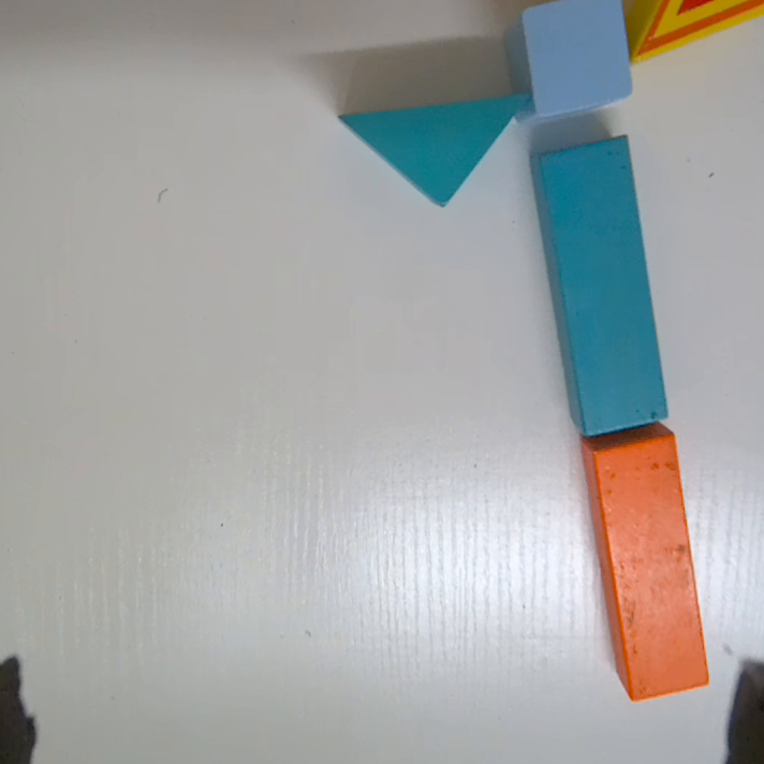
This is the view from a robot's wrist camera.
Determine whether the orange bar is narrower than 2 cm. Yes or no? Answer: no
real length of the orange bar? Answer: I'd put the orange bar at 9.1 cm.
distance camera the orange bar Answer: Around 24.4 cm.
